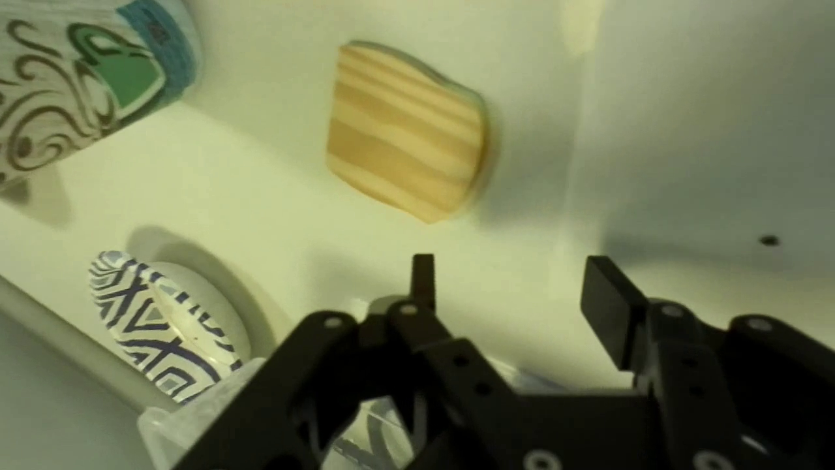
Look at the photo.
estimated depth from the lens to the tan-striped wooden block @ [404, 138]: 20 cm
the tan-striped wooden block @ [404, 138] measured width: 7 cm
